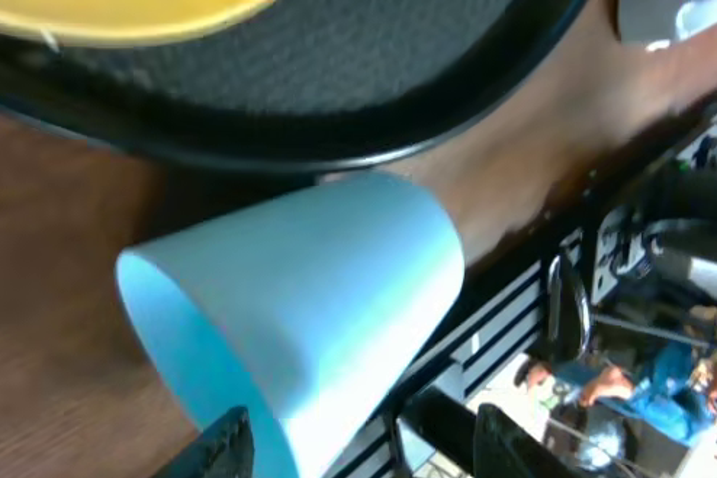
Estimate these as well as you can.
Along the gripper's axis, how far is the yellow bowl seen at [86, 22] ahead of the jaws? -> 1.3 cm
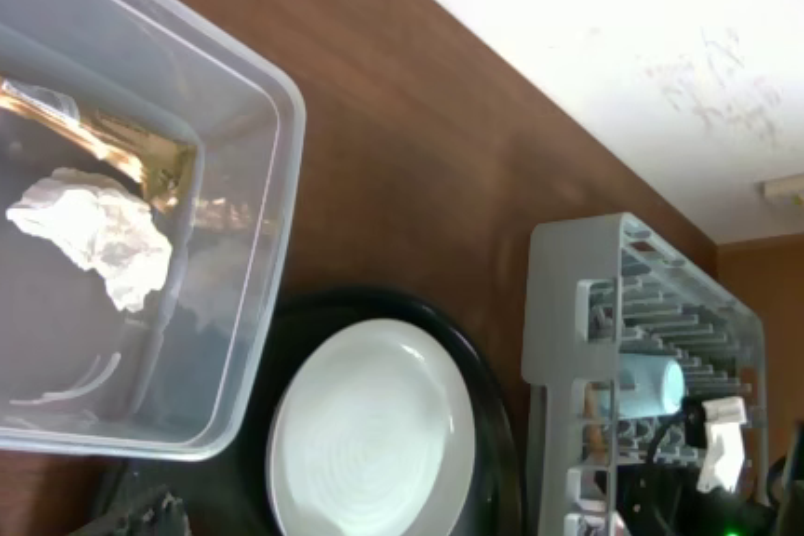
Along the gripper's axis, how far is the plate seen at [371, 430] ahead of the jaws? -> 28.7 cm
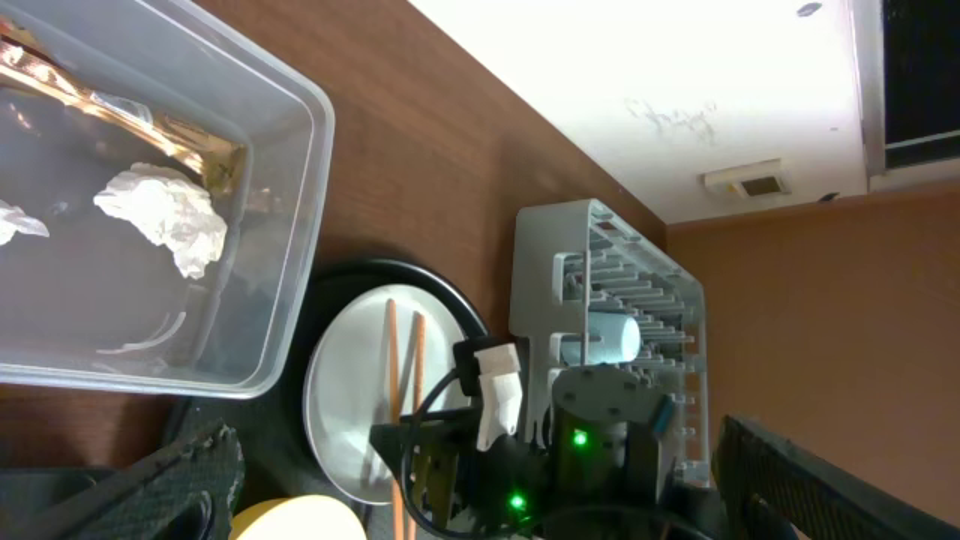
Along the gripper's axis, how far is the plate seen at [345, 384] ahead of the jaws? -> 25.5 cm
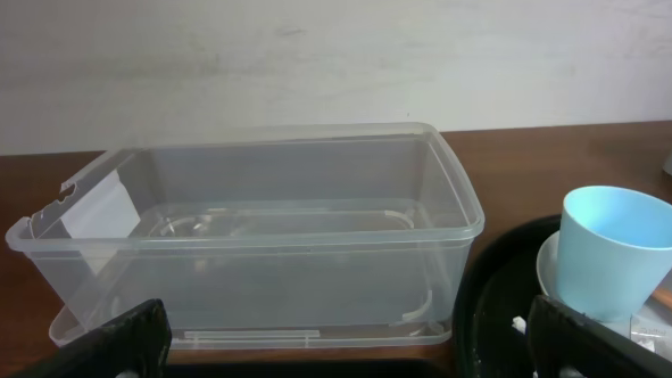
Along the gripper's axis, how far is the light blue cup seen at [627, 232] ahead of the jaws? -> 17.1 cm
